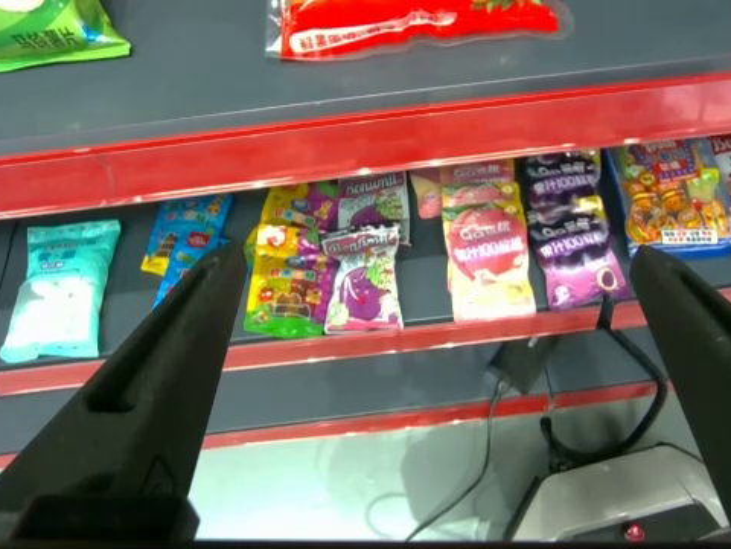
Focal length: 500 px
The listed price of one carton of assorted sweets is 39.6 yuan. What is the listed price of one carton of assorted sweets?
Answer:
39.6 yuan
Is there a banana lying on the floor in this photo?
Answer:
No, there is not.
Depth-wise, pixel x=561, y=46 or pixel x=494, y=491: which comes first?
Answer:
Between pixel x=561, y=46 and pixel x=494, y=491, the one that comes first in depth is pixel x=561, y=46.
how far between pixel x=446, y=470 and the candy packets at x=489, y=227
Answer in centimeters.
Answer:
The distance separating pixel x=446, y=470 and the candy packets at x=489, y=227 is roughly 60.4 centimeters.
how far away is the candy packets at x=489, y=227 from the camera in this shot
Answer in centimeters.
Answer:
The image puts the candy packets at x=489, y=227 at a depth of 67.8 centimeters.
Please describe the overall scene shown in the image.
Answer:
The image shows dark grey store shelves with red edges, stocked with colourful packaged snacks and sweets. Two black gripper fingers extend into the view from the lower left and the right. Below the shelves, a pale floor, a black cable and part of a light grey device are visible.
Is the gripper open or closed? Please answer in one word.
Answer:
Open
